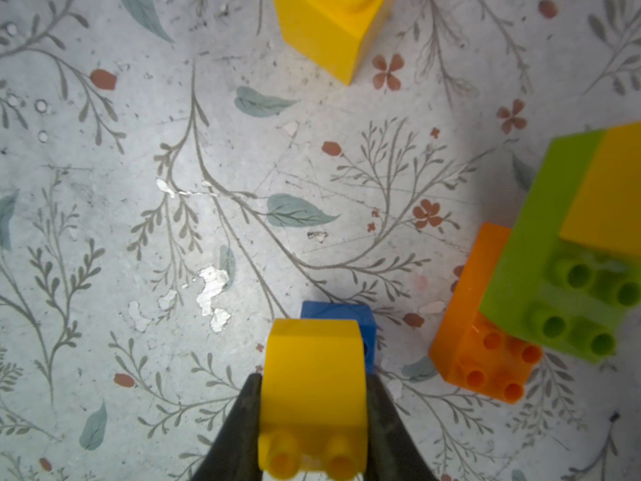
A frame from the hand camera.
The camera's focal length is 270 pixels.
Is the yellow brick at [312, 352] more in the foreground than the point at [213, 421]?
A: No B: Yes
B
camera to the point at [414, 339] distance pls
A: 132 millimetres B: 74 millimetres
A
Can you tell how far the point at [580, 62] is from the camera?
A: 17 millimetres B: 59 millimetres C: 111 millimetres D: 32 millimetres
C
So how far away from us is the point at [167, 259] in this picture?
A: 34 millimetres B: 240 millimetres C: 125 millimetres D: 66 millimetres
C
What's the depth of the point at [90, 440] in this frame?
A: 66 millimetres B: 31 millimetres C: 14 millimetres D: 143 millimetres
D
